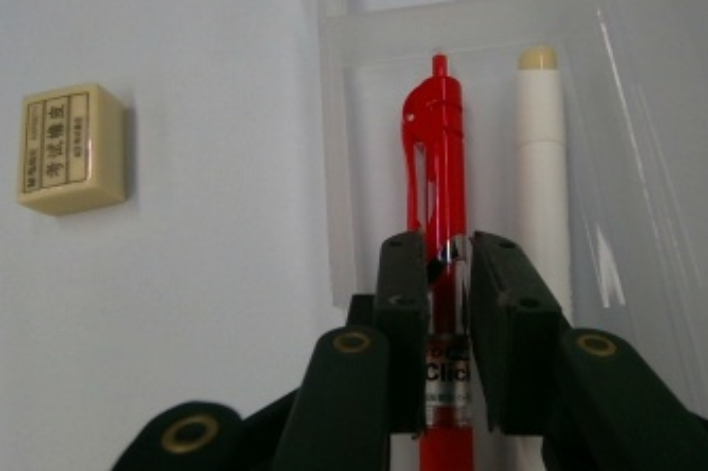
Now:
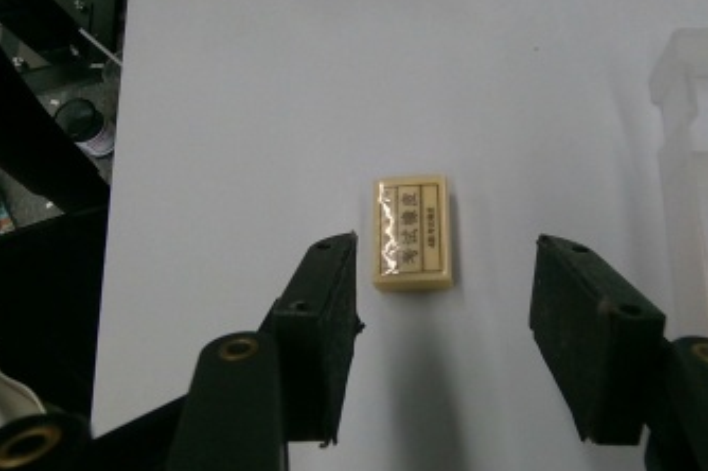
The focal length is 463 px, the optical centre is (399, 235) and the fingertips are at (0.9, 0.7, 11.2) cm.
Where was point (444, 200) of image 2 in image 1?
[95, 108]
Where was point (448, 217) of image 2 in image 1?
[110, 127]
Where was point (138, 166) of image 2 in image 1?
out of view
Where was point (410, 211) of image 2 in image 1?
[56, 124]
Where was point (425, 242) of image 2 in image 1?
[70, 153]
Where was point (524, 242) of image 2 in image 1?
[200, 142]
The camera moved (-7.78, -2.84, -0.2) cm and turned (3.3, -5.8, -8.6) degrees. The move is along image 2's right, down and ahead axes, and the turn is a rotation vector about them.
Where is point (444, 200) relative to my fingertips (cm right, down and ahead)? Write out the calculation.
Same point in image 1: (95, 108)
Lens distortion: small
Corrected for the turn = (95, 108) rotated by (-3.3, 5.8, 8.6) degrees = (180, 105)
Shift in x = 180 - 444 = -264 px
Pixels from centre = 180 - 399 = -219 px
Depth = (focal length * move right - pixels from centre * move ahead) / shift = (463 * (-7.78) - (-219) * (-0.2)) / (-264) = (-3602.14 - 43.8) / (-264) = -3645.94 / (-264) = 13.8 cm
Right of the camera = (x - centre x) * depth / focal length = (444 - 399) * 13.8 / 463 = 1.3 cm
Down from the camera = (y - centre y) * depth / focal length = (200 - 235) * 13.8 / 463 = -1.0 cm
Offset = (right, down, depth) - fingertips = (1.3, -1.0, 13.8) - (0.9, 0.7, 11.2) = (0.4, -1.7, 2.6) cm
Between the fingers? no
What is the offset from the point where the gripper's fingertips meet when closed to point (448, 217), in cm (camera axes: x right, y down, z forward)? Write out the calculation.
Same point in image 1: (110, 127)
Lens distortion: small
Corrected for the turn = (110, 127) rotated by (-3.3, 5.8, 8.6) degrees = (190, 124)
Shift in x = 190 - 448 = -258 px
Pixels from centre = 190 - 399 = -209 px
Depth = (focal length * move right - pixels from centre * move ahead) / shift = (463 * (-7.78) - (-209) * (-0.2)) / (-258) = (-3602.14 - 41.8) / (-258) = -3643.94 / (-258) = 14.1 cm
Right of the camera = (x - centre x) * depth / focal length = (448 - 399) * 14.1 / 463 = 1.5 cm
Down from the camera = (y - centre y) * depth / focal length = (217 - 235) * 14.1 / 463 = -0.5 cm
Offset = (right, down, depth) - fingertips = (1.5, -0.5, 14.1) - (0.9, 0.7, 11.2) = (0.6, -1.2, 2.9) cm
Between the fingers? no
